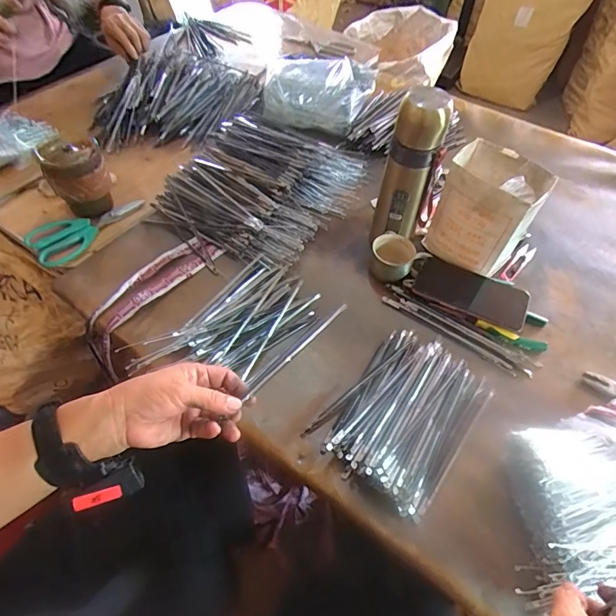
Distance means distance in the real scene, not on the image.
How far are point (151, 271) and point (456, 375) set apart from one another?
17.30 inches

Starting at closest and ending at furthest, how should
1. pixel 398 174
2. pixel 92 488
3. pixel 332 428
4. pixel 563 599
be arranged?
pixel 563 599 < pixel 92 488 < pixel 332 428 < pixel 398 174

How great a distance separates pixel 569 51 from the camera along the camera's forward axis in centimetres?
206.3

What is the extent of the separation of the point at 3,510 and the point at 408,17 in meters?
1.54

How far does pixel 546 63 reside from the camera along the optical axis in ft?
6.47

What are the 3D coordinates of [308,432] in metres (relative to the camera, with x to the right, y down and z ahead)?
(0.000, 0.145, 0.485)

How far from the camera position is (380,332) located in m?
0.57

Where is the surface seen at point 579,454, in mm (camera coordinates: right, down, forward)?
(273, 147, 417)

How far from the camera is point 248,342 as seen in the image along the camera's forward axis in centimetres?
53.9

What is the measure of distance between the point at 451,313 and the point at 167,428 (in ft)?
1.33

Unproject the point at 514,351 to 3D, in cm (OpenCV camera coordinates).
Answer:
(27.9, 5.9, 56.2)

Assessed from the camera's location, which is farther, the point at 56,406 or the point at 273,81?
the point at 273,81

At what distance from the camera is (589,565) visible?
36.3 centimetres

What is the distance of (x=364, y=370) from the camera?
530 mm

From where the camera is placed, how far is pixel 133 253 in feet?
2.09

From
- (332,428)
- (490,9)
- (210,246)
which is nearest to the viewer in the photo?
(332,428)

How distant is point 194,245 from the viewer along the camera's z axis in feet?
2.10

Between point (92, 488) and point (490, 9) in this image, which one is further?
point (490, 9)

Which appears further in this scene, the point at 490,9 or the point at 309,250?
the point at 490,9

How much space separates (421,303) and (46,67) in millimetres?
1044

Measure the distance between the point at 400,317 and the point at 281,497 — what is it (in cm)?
49.2

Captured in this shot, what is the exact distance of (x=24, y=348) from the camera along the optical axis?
0.72m

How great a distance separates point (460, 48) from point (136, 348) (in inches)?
102.59
